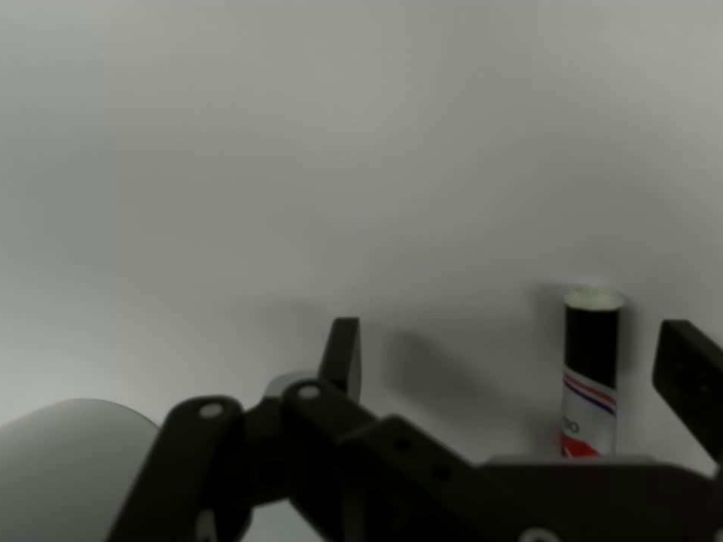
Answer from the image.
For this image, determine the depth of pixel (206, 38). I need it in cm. About 17.0 centimeters.
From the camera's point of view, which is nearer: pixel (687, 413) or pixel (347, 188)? Pixel (687, 413).
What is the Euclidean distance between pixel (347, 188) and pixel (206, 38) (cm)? About 6.1 centimeters.
